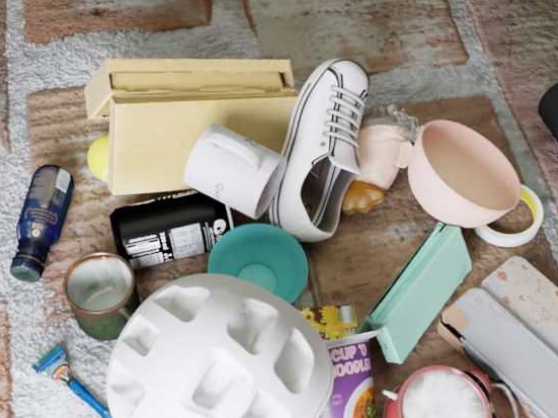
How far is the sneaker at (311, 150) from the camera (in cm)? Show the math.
Edge pixels: (346, 59), (303, 242)
True size parallel to the image plane ≈ 23.5 cm
Apparent size = √((346 - 303)² + (242 - 59)²) = 188 px
Focal length ≈ 930 px
Depth = focal length × true size / apparent size = 930 × 23.5 / 188 = 116.2 cm
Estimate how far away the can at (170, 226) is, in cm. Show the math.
Edge pixels: (115, 242), (228, 213)
True size parallel to the image plane ≈ 14.8 cm
Apparent size = √((228 - 115)² + (242 - 213)²) = 117 px
Depth = focal length × true size / apparent size = 930 × 14.8 / 117 = 117.6 cm
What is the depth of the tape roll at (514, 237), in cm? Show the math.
Edge pixels: (488, 243), (539, 197)
True size parallel to the image plane ≈ 8.9 cm
Apparent size = √((539 - 488)² + (243 - 197)²) = 69 px
Depth = focal length × true size / apparent size = 930 × 8.9 / 69 = 120.0 cm
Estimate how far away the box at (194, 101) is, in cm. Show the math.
Edge pixels: (85, 102), (295, 102)
True size parallel to the image plane ≈ 27.1 cm
Apparent size = 295 - 85 = 210 px
Depth = focal length × true size / apparent size = 930 × 27.1 / 210 = 120.0 cm
